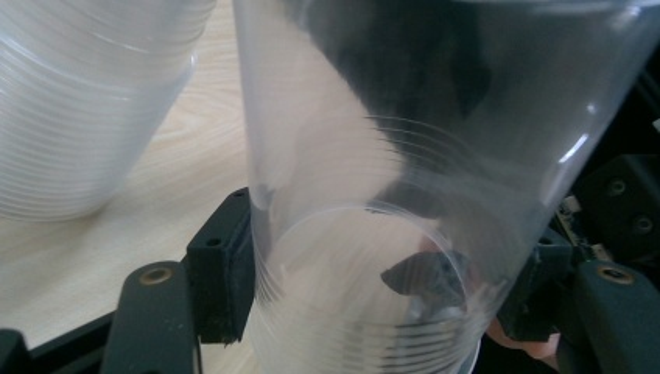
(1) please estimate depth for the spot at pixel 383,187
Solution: Around 0.060 m.
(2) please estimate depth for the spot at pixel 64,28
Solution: Around 0.093 m.
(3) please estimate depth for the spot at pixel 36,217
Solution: Around 0.150 m.
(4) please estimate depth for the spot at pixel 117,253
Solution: Around 0.169 m.
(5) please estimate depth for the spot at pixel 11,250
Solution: Around 0.141 m.
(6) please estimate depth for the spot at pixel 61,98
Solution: Around 0.108 m.
